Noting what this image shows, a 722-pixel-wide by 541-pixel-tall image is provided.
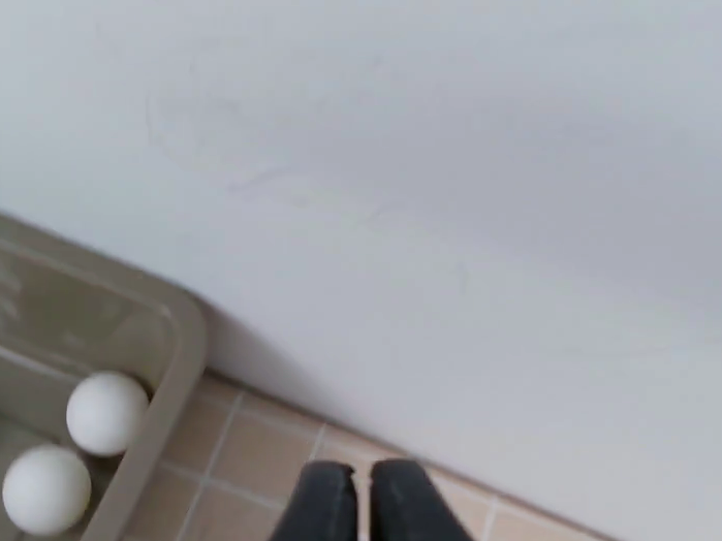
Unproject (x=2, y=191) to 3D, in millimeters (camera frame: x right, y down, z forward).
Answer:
(-159, -35, 411)

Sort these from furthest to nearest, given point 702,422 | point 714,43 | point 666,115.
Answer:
point 702,422, point 666,115, point 714,43

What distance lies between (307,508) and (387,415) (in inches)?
14.06

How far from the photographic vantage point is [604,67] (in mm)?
214

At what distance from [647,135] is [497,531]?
0.956 feet

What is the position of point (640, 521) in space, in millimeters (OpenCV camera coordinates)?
(130, 118, 442)

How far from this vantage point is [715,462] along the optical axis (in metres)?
0.362

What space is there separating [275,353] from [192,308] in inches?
2.06

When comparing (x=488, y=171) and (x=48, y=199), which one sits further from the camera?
(x=48, y=199)

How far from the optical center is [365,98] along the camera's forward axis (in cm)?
25.4

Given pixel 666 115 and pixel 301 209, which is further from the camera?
pixel 301 209

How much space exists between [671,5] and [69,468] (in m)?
0.348

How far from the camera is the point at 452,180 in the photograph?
271mm

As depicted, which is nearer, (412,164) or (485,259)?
(412,164)

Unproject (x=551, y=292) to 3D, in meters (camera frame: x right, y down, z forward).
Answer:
(0.061, 0.007, 0.305)

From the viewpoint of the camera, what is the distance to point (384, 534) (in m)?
0.095

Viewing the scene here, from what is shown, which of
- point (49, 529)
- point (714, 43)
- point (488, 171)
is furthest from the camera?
point (49, 529)

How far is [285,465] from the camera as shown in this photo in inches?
18.77

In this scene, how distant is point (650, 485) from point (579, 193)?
0.199m

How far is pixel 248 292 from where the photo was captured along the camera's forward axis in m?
0.400

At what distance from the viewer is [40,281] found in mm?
429

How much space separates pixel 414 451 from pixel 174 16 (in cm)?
28.7

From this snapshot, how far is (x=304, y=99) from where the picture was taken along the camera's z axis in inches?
10.47
